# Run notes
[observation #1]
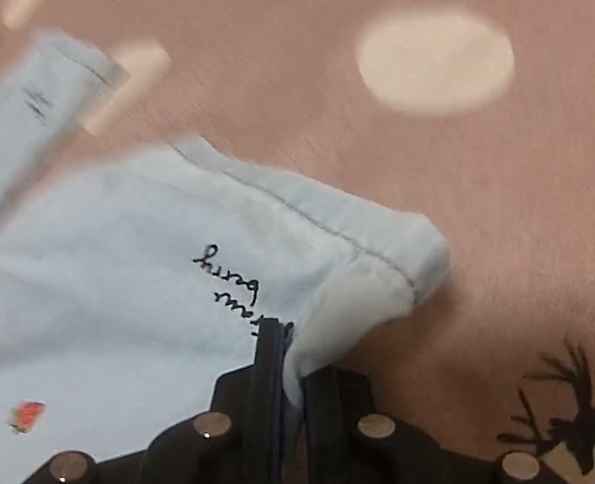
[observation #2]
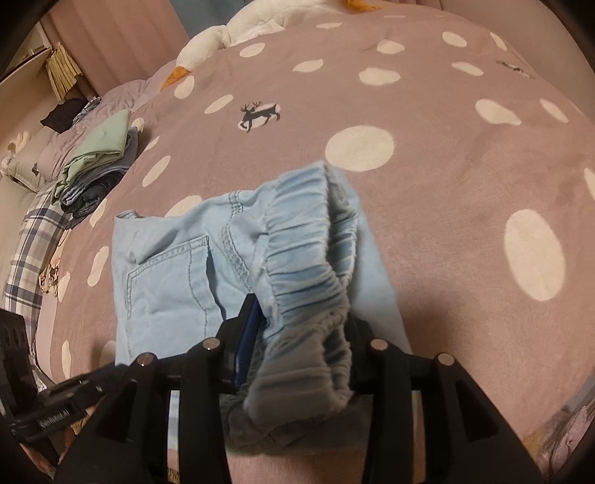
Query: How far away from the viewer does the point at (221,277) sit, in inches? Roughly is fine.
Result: roughly 5 inches
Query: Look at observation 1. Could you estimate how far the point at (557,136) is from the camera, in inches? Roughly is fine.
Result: roughly 6 inches
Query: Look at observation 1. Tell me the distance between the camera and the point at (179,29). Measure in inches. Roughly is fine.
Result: roughly 10 inches
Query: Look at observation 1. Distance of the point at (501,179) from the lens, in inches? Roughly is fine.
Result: roughly 6 inches
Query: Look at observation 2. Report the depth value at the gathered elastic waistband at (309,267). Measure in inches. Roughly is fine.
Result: roughly 4 inches
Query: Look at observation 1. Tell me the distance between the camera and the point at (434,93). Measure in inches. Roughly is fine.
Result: roughly 7 inches
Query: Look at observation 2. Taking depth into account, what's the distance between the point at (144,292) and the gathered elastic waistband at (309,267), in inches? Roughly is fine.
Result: roughly 6 inches
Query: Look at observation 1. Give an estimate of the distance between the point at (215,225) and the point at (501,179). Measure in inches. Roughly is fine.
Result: roughly 4 inches
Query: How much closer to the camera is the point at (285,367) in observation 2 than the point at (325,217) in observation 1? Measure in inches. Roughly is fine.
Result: 3 inches
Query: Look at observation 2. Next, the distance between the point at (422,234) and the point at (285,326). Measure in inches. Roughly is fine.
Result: roughly 4 inches
